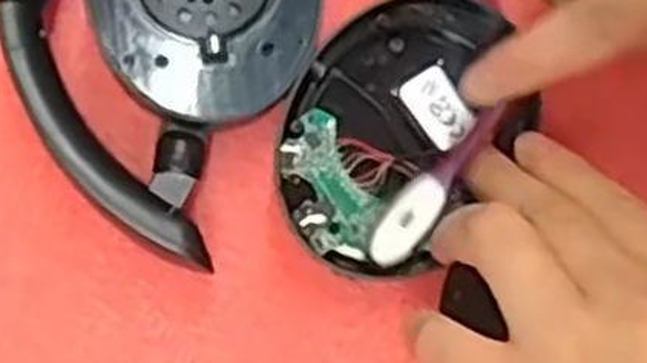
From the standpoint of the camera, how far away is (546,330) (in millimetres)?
257

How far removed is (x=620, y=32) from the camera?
28.7 centimetres

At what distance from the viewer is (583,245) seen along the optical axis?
27.6cm

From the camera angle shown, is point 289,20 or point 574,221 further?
point 289,20

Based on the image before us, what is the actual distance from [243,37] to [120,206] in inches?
2.41

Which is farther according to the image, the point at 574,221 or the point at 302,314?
the point at 302,314

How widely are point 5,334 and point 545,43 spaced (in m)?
0.182

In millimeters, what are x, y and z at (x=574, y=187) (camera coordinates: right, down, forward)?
(68, 1, 299)

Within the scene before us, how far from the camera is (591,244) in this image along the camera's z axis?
27.7 cm

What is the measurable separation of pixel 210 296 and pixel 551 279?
11.6cm

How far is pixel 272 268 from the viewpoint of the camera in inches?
13.39

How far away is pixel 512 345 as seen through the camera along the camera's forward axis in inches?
10.23

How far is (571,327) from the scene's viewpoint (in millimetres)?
256

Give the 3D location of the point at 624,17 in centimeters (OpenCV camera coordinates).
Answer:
(7.9, -4.3, 28.5)

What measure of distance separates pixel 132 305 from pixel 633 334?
0.507ft

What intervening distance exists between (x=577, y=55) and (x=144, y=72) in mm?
124

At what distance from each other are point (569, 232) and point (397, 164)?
0.068 metres

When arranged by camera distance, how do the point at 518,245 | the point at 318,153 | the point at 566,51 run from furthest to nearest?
the point at 318,153 > the point at 566,51 > the point at 518,245

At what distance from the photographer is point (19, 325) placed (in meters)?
0.335

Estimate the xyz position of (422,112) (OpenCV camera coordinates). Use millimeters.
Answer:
(31, -22, 340)

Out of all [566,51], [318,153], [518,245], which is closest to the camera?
[518,245]

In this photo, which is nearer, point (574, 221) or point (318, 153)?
point (574, 221)

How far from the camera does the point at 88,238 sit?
1.111 feet
